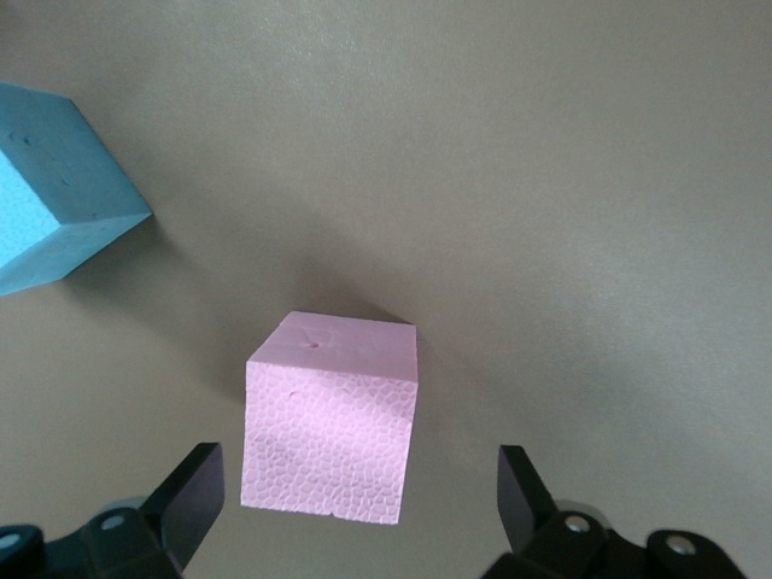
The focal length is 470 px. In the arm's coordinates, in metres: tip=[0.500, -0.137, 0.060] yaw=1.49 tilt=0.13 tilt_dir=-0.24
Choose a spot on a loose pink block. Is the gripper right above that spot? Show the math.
Loose pink block: at (332, 422)
Going straight down, the gripper lands at: (361, 461)
Gap right in the image ≈ -0.010 m
Gap up in the image ≈ 0.015 m
Image right, in the arm's axes = (cos(yaw), sin(yaw)) = (cos(1.49), sin(1.49)) = (0.081, 0.997)
Image up, in the arm's axes = (-sin(yaw), cos(yaw)) = (-0.997, 0.081)
Move = gap right × image right + gap up × image up = -0.010 × (0.081, 0.997) + 0.015 × (-0.997, 0.081) = (-0.016, -0.009) m
New position = tip + move = (0.500, -0.137) + (-0.016, -0.009) = (0.484, -0.146) m
Distance to move = √((-0.016)² + (-0.009)²) = 0.018 m
Lined up (within 0.02 m)? 0.018 < 0.02, so yes
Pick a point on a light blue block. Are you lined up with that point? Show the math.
Light blue block: at (48, 194)
Going straight down, the gripper lands at: (361, 461)
Gap right in the image ≈ -0.106 m
Gap up in the image ≈ 0.097 m
Image right, in the arm's axes = (cos(yaw), sin(yaw)) = (cos(1.49), sin(1.49)) = (0.081, 0.997)
Image up, in the arm's axes = (-sin(yaw), cos(yaw)) = (-0.997, 0.081)
Move = gap right × image right + gap up × image up = -0.106 × (0.081, 0.997) + 0.097 × (-0.997, 0.081) = (-0.105, -0.098) m
New position = tip + move = (0.500, -0.137) + (-0.105, -0.098) = (0.395, -0.235) m
Distance to move = √((-0.105)² + (-0.098)²) = 0.144 m
Lined up (within 0.02 m)? 0.144 ≥ 0.02, so no
